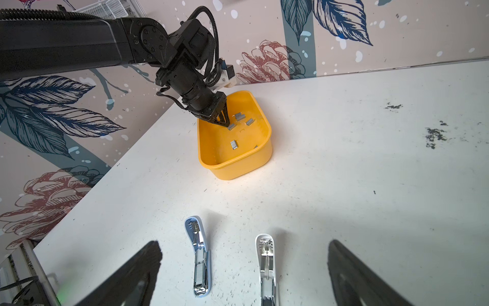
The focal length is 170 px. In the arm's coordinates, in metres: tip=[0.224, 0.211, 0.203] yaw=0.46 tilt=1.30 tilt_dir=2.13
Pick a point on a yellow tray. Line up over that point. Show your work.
Yellow tray: at (230, 163)
Spot straight below the gripper: (294, 301)
Error right in the image ~ -0.069 m
Error up in the image ~ 0.187 m
Image right, in the arm's axes = (cos(yaw), sin(yaw)) = (cos(0.46), sin(0.46)) = (0.896, 0.444)
Image up, in the arm's axes = (-sin(yaw), cos(yaw)) = (-0.444, 0.896)
Move = error right * image right + error up * image up = -0.069 * (0.896, 0.444) + 0.187 * (-0.444, 0.896) = (-0.145, 0.137) m
Goal = tip + move = (0.224, 0.211) + (-0.145, 0.137) = (0.079, 0.348) m
Length of the move = sqrt((-0.145)**2 + 0.137**2) = 0.199 m
Lined up before moving (within 0.02 m)? 0.199 >= 0.02, so no
